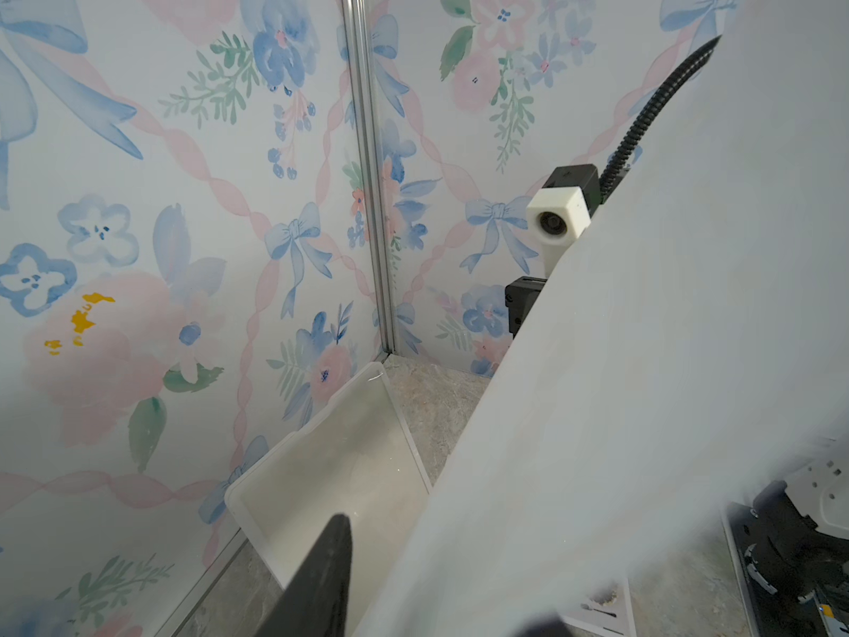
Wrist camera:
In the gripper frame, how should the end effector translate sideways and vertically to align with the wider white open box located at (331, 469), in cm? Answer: 9.8 left / 24.9 down
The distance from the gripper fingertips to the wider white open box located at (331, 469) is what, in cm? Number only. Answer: 36.2
